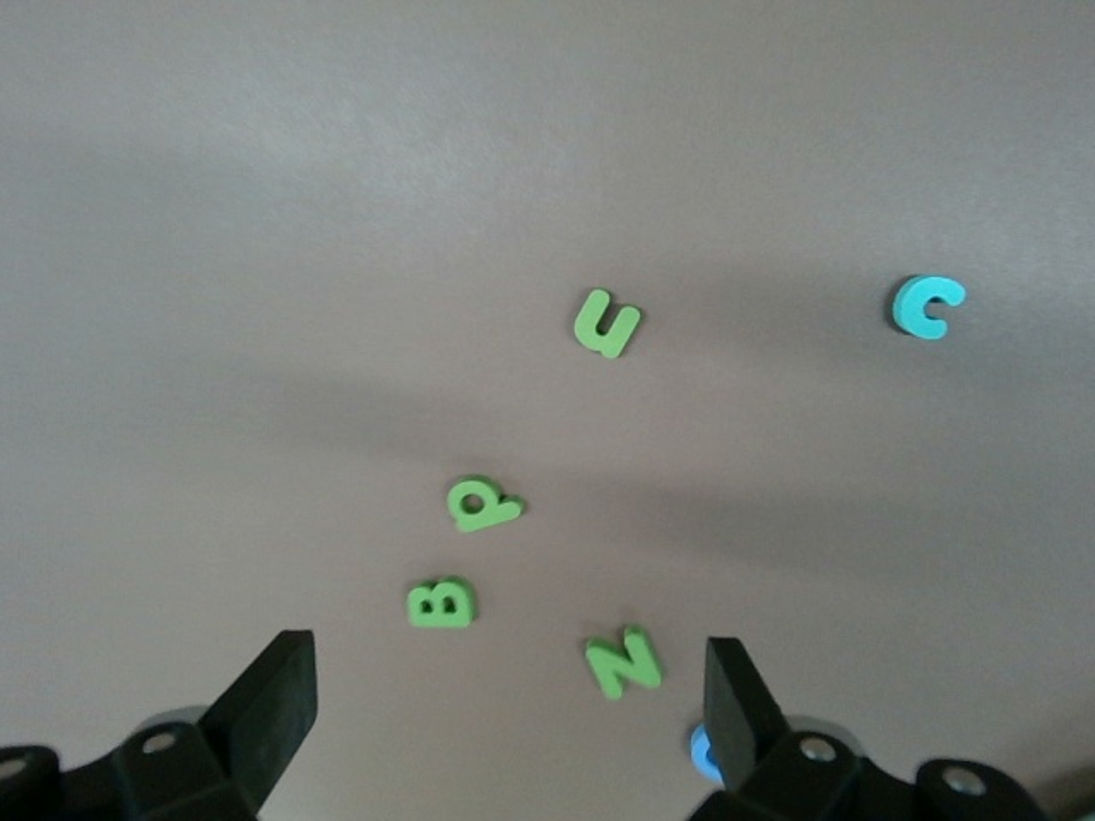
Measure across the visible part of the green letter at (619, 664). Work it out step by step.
Real span ≈ 3.1 cm
Opposite edges: (593, 673), (652, 653)
Span in pixels = √((652 - 593)² + (673 - 653)²) = 62 px
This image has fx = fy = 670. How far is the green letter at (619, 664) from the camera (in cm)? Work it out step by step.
Distance from the camera = focal length × real span / span in pixels = 670 × 3.1 / 62 = 33.5 cm
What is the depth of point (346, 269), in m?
0.295
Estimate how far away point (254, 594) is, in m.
0.348
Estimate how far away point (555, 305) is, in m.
0.288
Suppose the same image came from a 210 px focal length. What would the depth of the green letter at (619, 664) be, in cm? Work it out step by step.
Distance from the camera = focal length × real span / span in pixels = 210 × 3.1 / 62 = 10.5 cm
